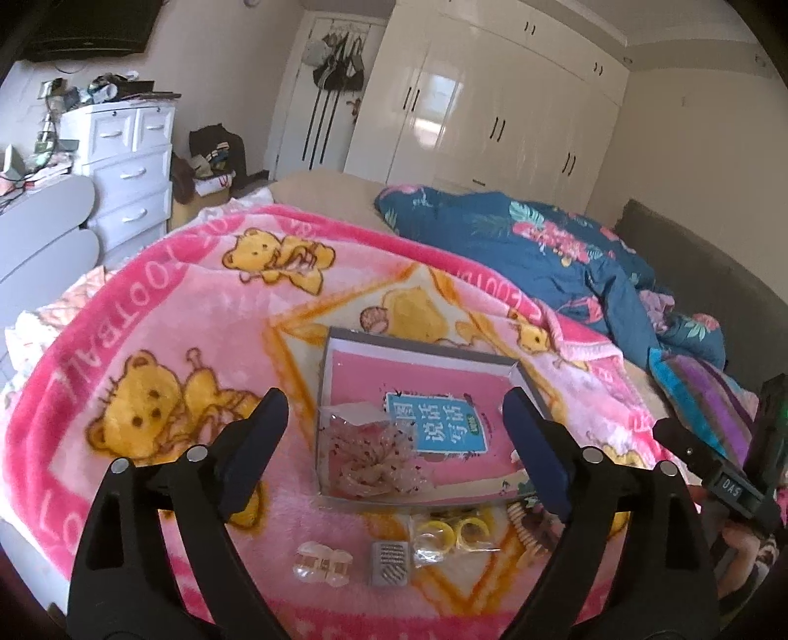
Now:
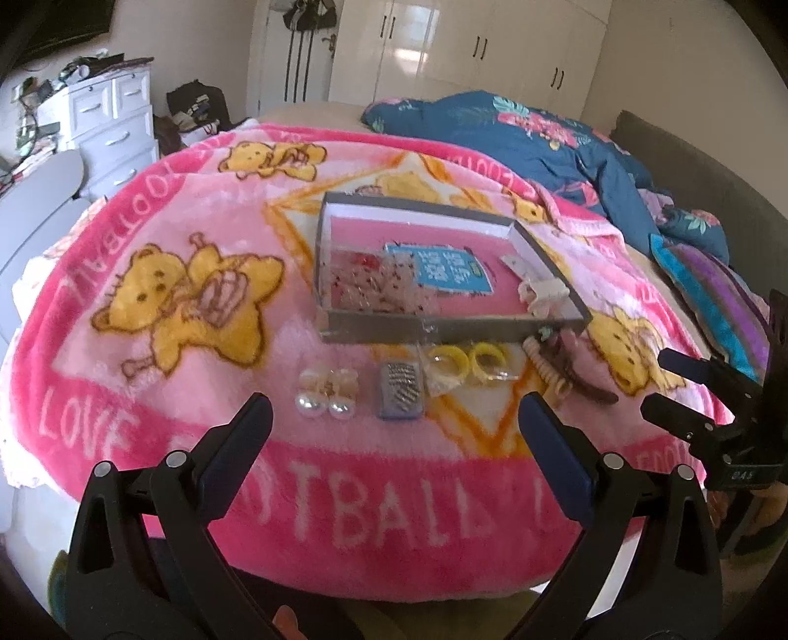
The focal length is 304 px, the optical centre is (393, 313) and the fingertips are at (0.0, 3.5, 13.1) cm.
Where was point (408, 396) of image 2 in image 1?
[396, 574]
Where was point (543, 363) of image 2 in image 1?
[524, 530]
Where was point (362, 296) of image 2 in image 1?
[360, 475]
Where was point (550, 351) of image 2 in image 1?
[532, 520]
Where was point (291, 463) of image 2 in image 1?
[289, 618]
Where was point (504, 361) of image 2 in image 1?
[487, 532]
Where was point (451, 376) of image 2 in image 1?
[437, 550]
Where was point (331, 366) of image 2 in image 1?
[326, 541]
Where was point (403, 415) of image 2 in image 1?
[389, 585]
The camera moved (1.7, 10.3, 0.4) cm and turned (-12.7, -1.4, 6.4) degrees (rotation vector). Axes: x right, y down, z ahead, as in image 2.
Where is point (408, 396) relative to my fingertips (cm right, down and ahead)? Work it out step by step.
Same point in image 1: (396, 574)
Lens distortion: too large to triangulate
Depth ≈ 21.4 cm
Right of the camera ≈ 1.1 cm
Down from the camera ≈ 6.0 cm
Offset = (right, down, depth) - fingertips = (1.1, 6.0, 21.4) - (0.0, 3.5, 13.1) = (1.1, 2.5, 8.3) cm
Would the fingertips close on that exact spot? no
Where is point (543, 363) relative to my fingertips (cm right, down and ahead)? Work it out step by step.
Same point in image 1: (524, 530)
Lens distortion: too large to triangulate
Depth ≈ 26.8 cm
Right of the camera ≈ 14.7 cm
Down from the camera ≈ 4.9 cm
Offset = (right, down, depth) - fingertips = (14.7, 4.9, 26.8) - (0.0, 3.5, 13.1) = (14.7, 1.4, 13.7) cm
Would the fingertips close on that exact spot? no
